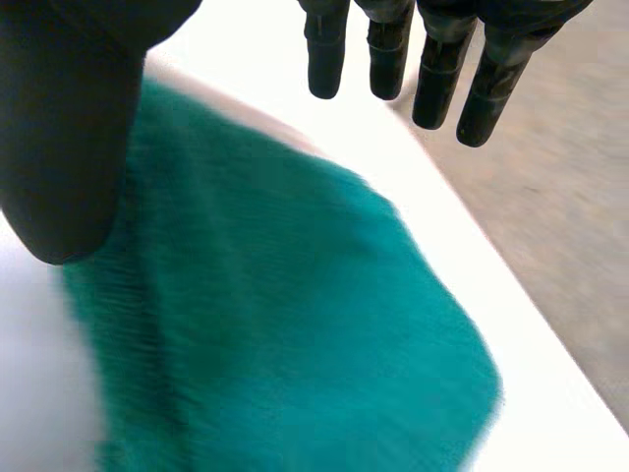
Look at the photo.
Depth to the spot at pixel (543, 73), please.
About 25.3 inches
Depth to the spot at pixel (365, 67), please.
About 30.1 inches
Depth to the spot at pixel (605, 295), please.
About 20.3 inches
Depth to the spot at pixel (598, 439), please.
About 15.7 inches
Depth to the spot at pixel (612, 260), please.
About 20.4 inches
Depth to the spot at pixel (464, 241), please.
About 21.9 inches
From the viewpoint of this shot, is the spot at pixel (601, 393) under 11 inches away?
No
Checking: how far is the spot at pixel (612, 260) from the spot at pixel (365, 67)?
About 21.0 inches
